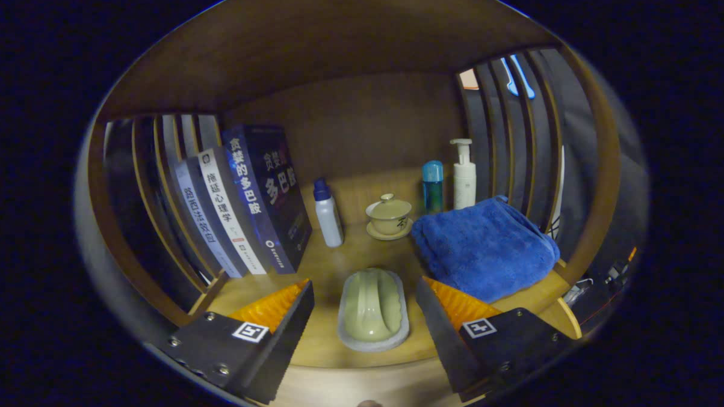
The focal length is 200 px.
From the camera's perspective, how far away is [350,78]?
0.325 meters

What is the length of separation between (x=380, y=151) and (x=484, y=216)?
24.4 cm

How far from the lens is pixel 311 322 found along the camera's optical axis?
0.625 feet

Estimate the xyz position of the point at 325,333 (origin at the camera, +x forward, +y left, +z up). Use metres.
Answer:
(0.173, 0.042, -0.167)

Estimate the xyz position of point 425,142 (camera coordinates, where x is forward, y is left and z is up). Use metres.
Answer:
(0.387, -0.134, 0.151)

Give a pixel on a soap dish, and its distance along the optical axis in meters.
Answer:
(374,312), 0.148 meters

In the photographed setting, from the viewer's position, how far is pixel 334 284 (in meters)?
0.258

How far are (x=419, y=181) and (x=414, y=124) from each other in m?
0.142

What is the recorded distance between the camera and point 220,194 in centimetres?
23.2

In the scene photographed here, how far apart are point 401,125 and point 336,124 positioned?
0.433 ft

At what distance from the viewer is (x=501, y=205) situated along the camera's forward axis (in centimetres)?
26.5

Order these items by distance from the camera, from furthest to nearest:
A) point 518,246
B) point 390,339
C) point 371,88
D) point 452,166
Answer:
point 452,166 → point 371,88 → point 518,246 → point 390,339

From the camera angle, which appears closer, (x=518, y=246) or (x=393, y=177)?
(x=518, y=246)

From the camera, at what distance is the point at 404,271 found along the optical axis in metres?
0.264

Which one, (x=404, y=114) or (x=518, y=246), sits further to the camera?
(x=404, y=114)

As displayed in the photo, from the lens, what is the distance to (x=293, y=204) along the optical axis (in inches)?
13.98

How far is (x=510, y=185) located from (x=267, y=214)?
1.254 feet

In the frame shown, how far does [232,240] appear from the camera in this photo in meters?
0.262
